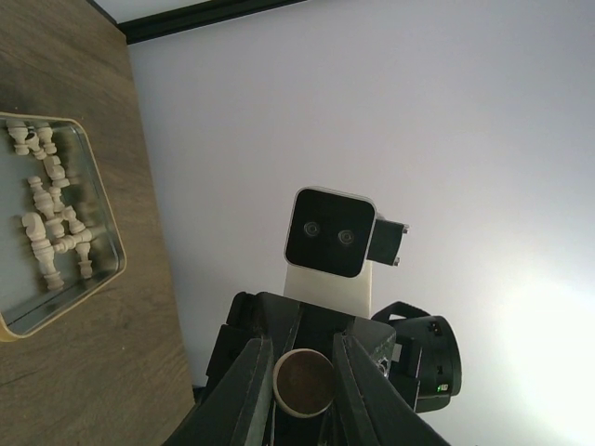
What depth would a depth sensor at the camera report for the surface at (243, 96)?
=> 28.5 in
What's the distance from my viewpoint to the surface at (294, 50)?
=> 28.1 in
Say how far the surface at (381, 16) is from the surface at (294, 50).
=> 7.1 in
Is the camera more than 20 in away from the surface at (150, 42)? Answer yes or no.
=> Yes
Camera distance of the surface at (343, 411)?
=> 2.8 in
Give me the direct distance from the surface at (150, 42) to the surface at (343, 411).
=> 33.2 in
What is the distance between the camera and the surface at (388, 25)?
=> 27.5 in
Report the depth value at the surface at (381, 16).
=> 27.6 in
